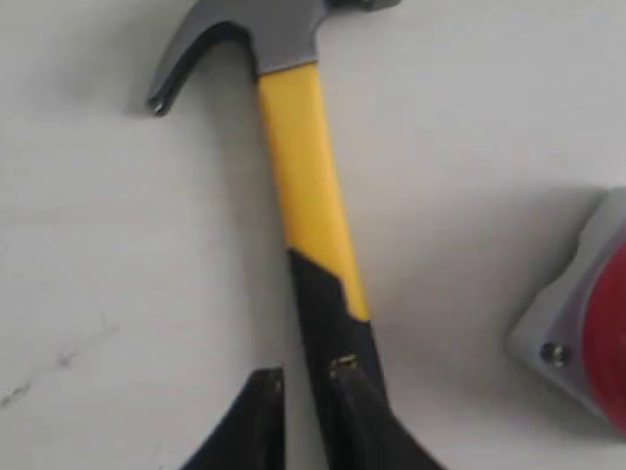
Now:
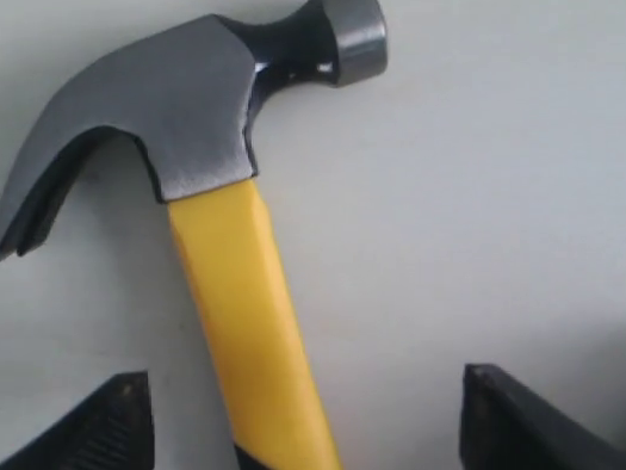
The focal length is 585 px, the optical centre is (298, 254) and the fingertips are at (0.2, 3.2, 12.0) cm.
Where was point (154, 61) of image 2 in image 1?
out of view
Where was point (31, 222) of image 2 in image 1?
[170, 89]
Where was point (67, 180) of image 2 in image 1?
[195, 62]
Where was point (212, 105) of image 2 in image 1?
[294, 11]
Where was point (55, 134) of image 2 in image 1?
[195, 25]
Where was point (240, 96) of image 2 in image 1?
[312, 5]
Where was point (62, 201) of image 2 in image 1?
[186, 79]
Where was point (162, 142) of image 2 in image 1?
[262, 32]
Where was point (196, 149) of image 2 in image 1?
[282, 39]
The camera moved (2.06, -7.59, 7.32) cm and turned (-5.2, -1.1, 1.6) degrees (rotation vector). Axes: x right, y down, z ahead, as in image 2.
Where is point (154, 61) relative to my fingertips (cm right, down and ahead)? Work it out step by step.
Match in image 1: out of view, so can't triangulate
Depth ≈ 14.0 cm
Right of the camera = (x − centre x) × depth / focal length = (154 − 298) × 14.0 / 585 = -3.4 cm
Down from the camera = (y − centre y) × depth / focal length = (61 − 254) × 14.0 / 585 = -4.6 cm
From the fingertips = (right, down, depth) − fingertips = (-3.4, -4.6, 14.0) − (0.2, 3.2, 12.0) = (-3.6, -7.8, 2.0) cm
Would closing now pinch that exact spot? no
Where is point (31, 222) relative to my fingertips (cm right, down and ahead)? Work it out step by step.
Match in image 1: (170, 89)
Lens distortion: small
Without the rotation = (170, 89) rotated by (5.2, 1.1, -1.6) degrees = (173, 34)
Disparity in y = 34 − 222 = -188 px
Pixels from centre = 34 − 254 = -220 px
Depth = (focal length × move down − pixels from centre × move ahead) / disparity = (585 × (-7.59) − (-220) × 7.32) / (-188) = (-4440.15 − (-1610.4)) / (-188) = -2829.75 / (-188) = 15.1 cm
Right of the camera = (x − centre x) × depth / focal length = (31 − 298) × 15.1 / 585 = -6.9 cm
Down from the camera = (y − centre y) × depth / focal length = (222 − 254) × 15.1 / 585 = -0.8 cm
From the fingertips = (right, down, depth) − fingertips = (-6.9, -0.8, 15.1) − (0.2, 3.2, 12.0) = (-7.1, -4.0, 3.1) cm
Would closing now pinch that exact spot? no
